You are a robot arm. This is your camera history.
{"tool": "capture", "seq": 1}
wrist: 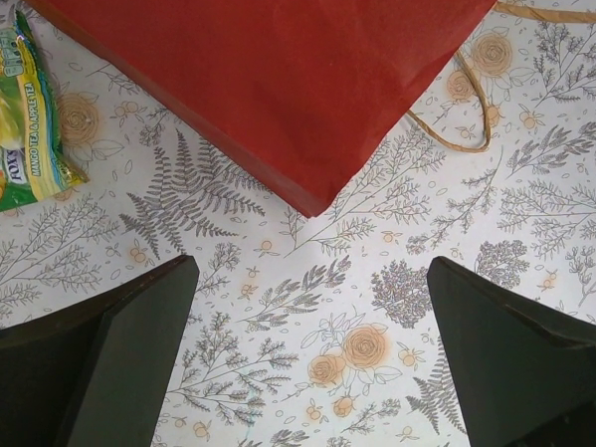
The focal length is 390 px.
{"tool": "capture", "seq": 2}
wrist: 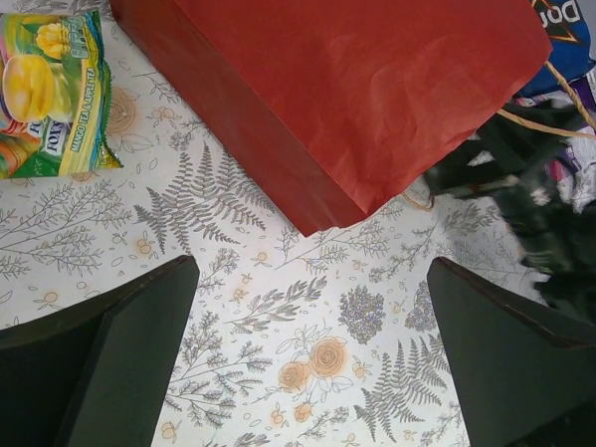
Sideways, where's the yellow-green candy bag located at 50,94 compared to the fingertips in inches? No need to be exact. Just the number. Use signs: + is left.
+8
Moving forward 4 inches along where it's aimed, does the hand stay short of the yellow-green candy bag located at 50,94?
yes
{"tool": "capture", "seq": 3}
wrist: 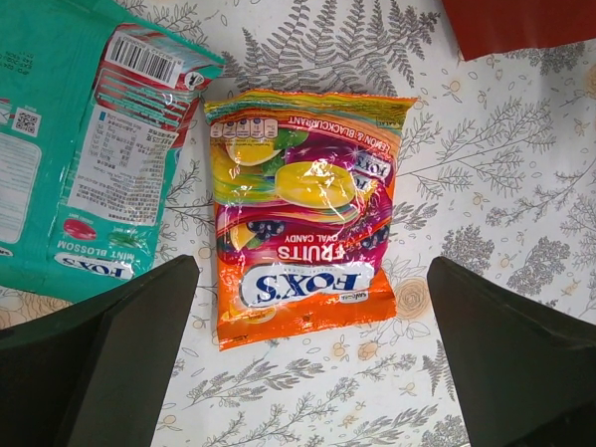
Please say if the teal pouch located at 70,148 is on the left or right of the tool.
left
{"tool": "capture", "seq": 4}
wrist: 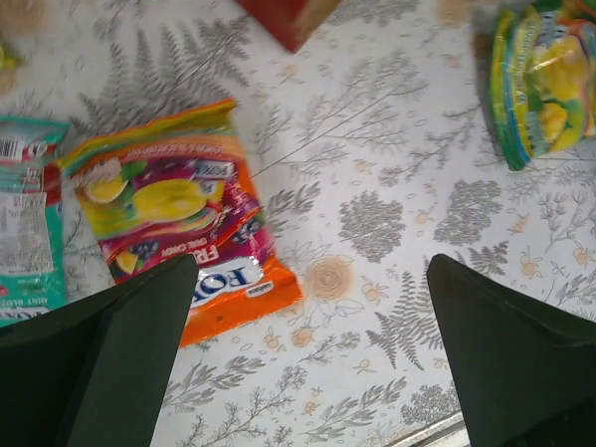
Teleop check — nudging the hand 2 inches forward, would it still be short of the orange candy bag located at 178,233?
yes
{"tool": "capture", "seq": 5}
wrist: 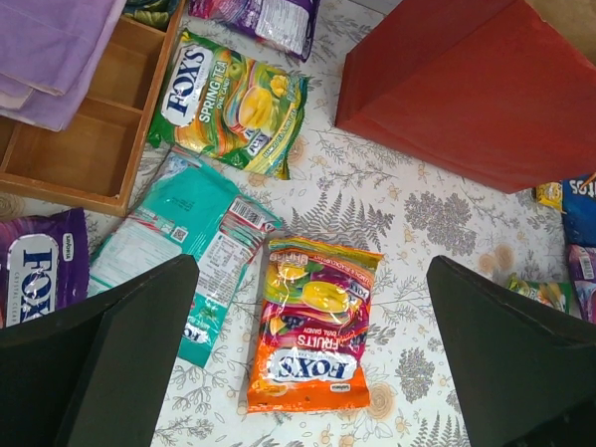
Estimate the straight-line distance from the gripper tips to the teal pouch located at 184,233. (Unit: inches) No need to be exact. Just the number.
10
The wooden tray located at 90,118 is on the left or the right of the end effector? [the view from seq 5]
left
